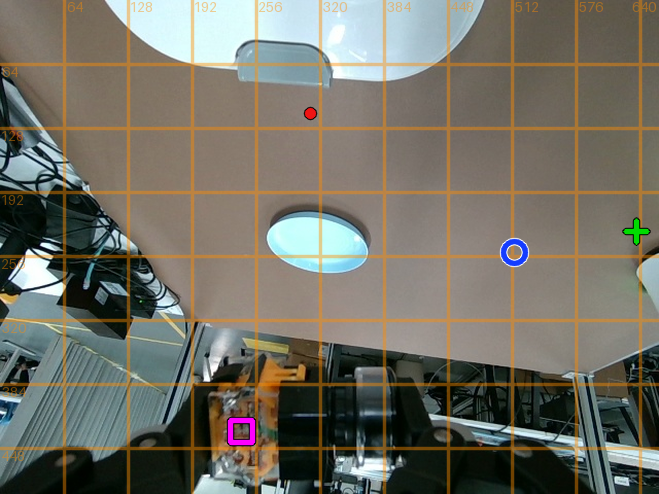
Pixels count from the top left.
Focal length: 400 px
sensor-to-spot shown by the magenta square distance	13.3 cm
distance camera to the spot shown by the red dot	49.5 cm
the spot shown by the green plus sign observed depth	59.3 cm
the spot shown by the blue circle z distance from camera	68.6 cm
